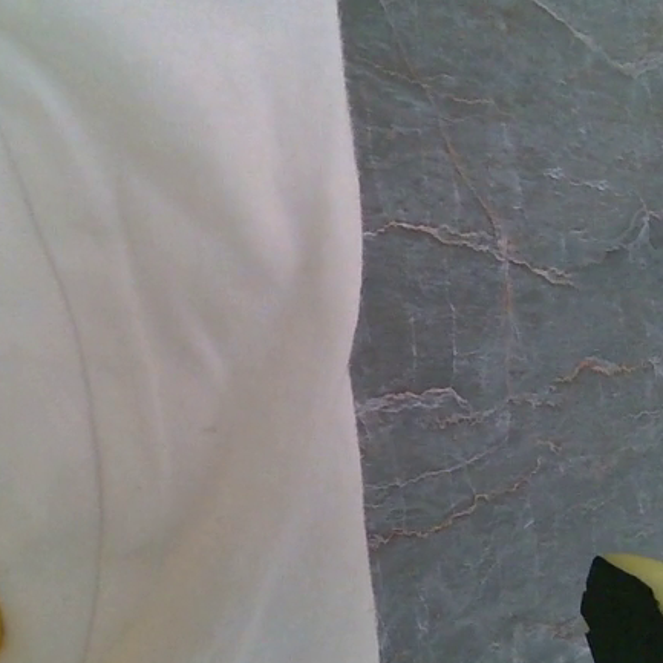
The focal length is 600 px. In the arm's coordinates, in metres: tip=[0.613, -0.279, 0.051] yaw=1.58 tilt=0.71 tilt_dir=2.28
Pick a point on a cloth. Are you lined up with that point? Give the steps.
Cloth: pixel (72, 300)
Spot straight below the gripper: (209, 540)
Offset right in the image ≈ -0.025 m
Offset up in the image ≈ 0.045 m
Image right, in the arm's axes = (cos(yaw), sin(yaw)) = (cos(1.58), sin(1.58)) = (-0.009, 1.000)
Image up, in the arm's axes = (-sin(yaw), cos(yaw)) = (-1.000, -0.009)
Move = offset right × image right + offset up × image up = -0.025 × (-0.009, 1.000) + 0.045 × (-1.000, -0.009) = (-0.045, -0.025) m
Target = tip + move = (0.613, -0.279) + (-0.045, -0.025) = (0.568, -0.304) m
Distance to move = √((-0.045)² + (-0.025)²) = 0.051 m
Lined up (within 0.02 m)? 0.051 ≥ 0.02, so no
